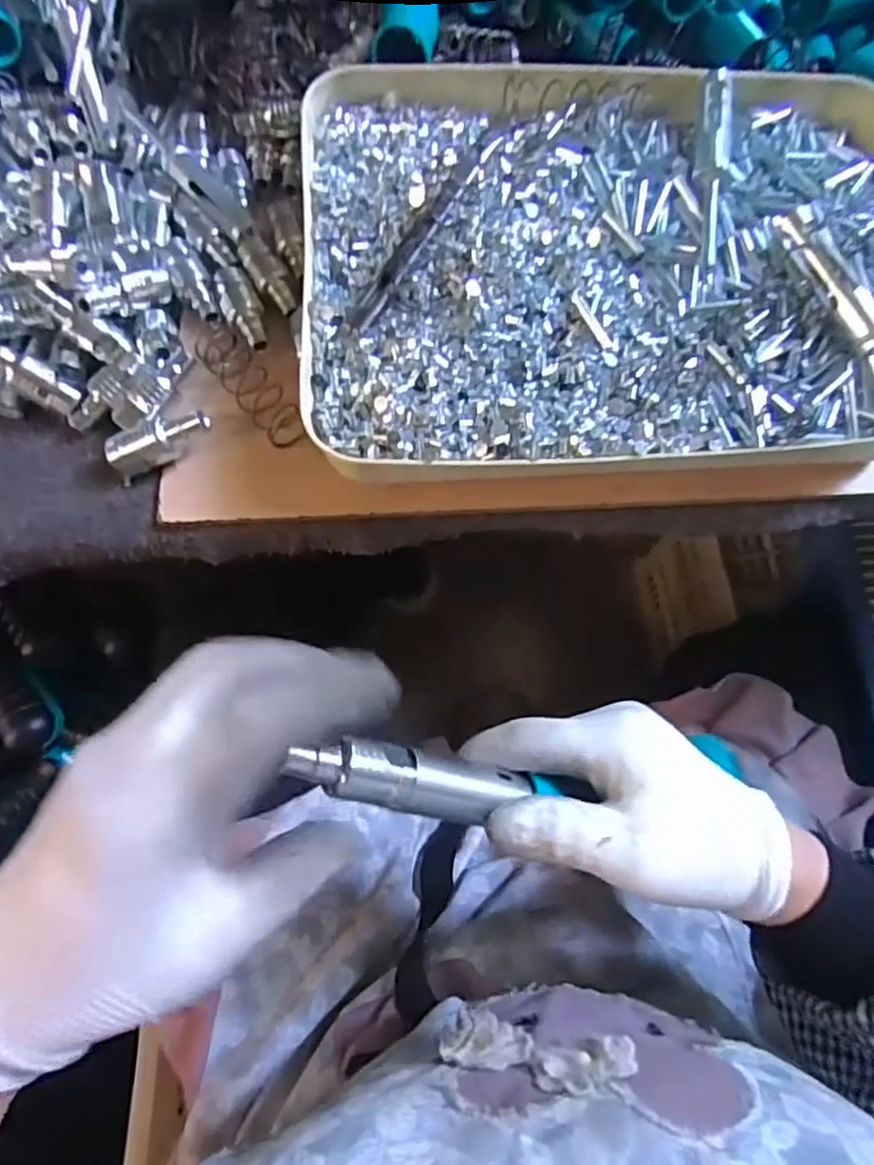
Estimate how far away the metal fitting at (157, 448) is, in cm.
34.3
